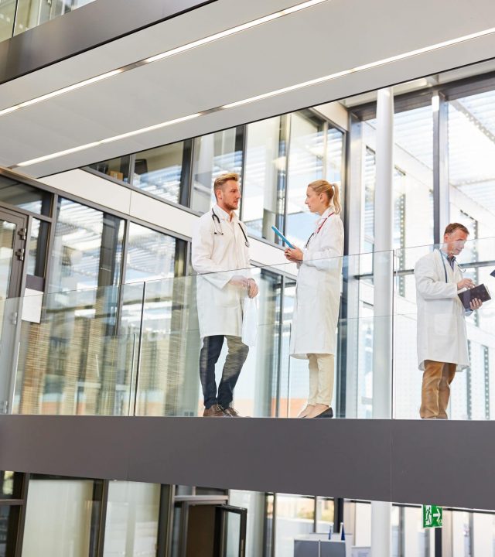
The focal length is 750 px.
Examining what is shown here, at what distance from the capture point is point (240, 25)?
528cm

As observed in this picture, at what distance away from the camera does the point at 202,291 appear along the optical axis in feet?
17.3

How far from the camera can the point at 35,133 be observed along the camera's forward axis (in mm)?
7383

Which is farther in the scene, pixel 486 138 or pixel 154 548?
pixel 486 138

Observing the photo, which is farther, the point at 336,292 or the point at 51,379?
the point at 51,379

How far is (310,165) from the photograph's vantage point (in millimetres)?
13312

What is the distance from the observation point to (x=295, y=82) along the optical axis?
611cm

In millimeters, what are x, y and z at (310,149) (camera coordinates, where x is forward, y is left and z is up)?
(13367, -1128, 2305)

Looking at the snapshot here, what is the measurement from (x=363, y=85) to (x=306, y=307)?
2332 millimetres

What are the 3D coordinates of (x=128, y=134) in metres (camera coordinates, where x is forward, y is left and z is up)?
(7.33, 1.16, 1.42)

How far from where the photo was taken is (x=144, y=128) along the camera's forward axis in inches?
282

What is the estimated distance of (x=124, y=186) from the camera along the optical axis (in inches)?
373

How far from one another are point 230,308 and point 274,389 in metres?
0.67

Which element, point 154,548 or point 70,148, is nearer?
point 70,148

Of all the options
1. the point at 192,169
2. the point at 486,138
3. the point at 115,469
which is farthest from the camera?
the point at 486,138

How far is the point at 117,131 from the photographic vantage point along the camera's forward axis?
724 centimetres

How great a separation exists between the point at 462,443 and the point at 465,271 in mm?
985

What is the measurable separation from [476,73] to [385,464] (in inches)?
390

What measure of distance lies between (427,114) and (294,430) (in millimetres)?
9808

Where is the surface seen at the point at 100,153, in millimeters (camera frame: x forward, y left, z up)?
(7887, 1556, 1319)

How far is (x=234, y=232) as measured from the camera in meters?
5.38

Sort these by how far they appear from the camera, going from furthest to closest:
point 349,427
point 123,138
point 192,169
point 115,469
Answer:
point 192,169, point 123,138, point 115,469, point 349,427

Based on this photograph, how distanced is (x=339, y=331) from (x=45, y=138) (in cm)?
420
